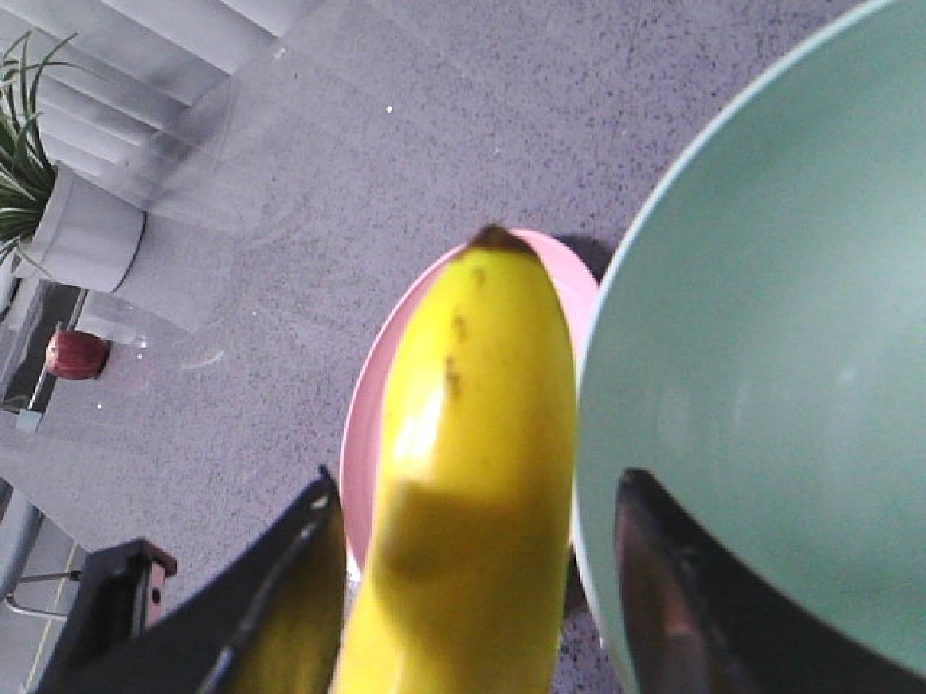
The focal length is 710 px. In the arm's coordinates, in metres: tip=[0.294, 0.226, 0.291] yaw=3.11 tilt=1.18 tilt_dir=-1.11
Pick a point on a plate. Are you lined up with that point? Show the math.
Plate: at (576, 288)
Spot straight below the gripper: (472, 524)
Offset right in the picture: about -0.074 m (measured in the arm's xy plane; from this camera angle, the point appears right of the landing spot)
Offset up in the picture: about 0.158 m
Picture right, in the arm's axes = (cos(yaw), sin(yaw)) = (cos(3.11), sin(3.11)) = (-1.000, 0.032)
Picture up, in the arm's axes = (-sin(yaw), cos(yaw)) = (-0.032, -1.000)
Move = offset right * picture right + offset up * picture up = -0.074 * (-1.000, 0.032) + 0.158 * (-0.032, -1.000) = (0.069, -0.160) m
New position = tip + move = (0.294, 0.226) + (0.069, -0.160) = (0.363, 0.066) m
Distance to move = sqrt(0.069^2 + (-0.160)^2) = 0.174 m
Lined up (within 0.02 m)? 0.174 >= 0.02, so no
